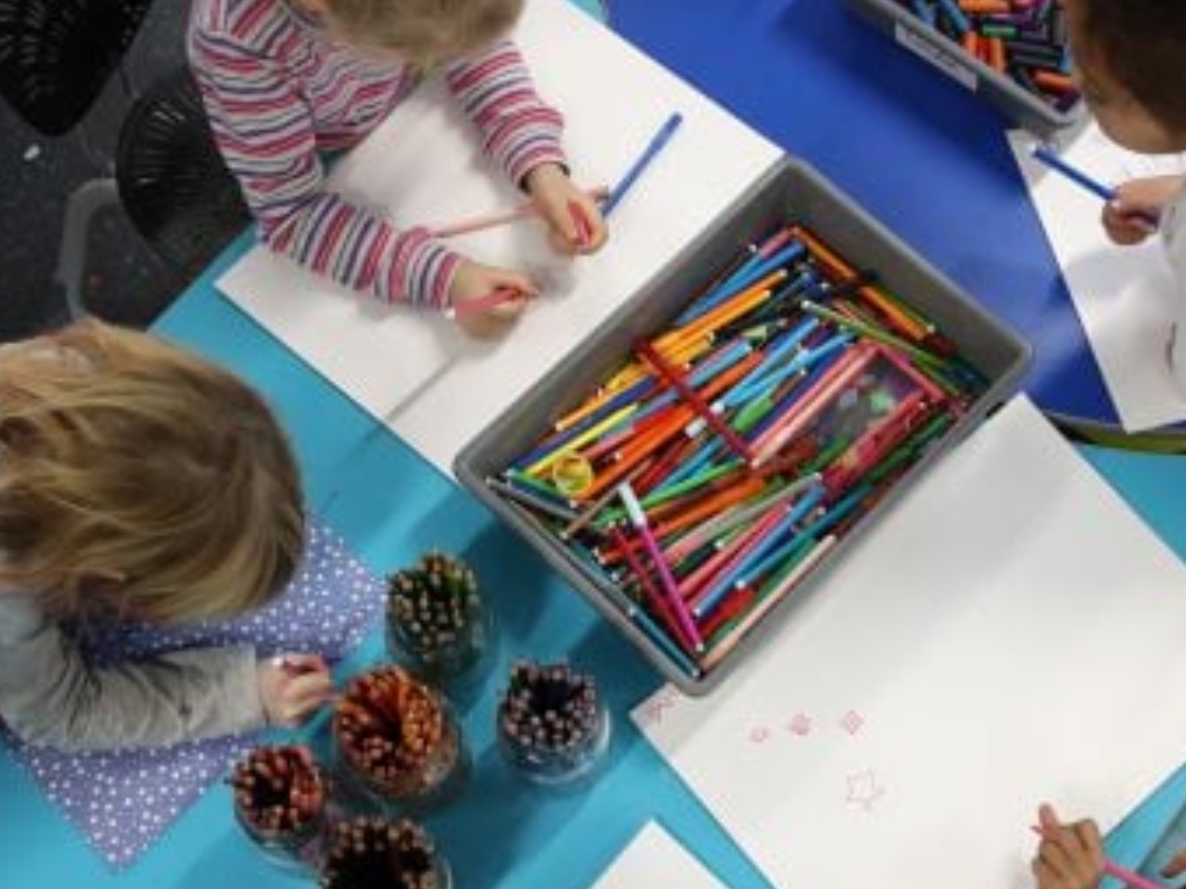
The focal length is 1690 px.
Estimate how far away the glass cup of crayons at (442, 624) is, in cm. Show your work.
Opposite edges: (445, 551), (446, 695)
Physical size ≈ 12.1 cm
Apparent size = √((446 − 445)² + (695 − 551)²) = 144 px
Depth = focal length × physical size ÷ apparent size = 1690 × 12.1 ÷ 144 = 142.0 cm
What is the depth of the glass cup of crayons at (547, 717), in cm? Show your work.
Opposite edges: (554, 662), (554, 789)
Physical size ≈ 10.3 cm
Apparent size = 789 − 662 = 127 px
Depth = focal length × physical size ÷ apparent size = 1690 × 10.3 ÷ 127 = 137.1 cm
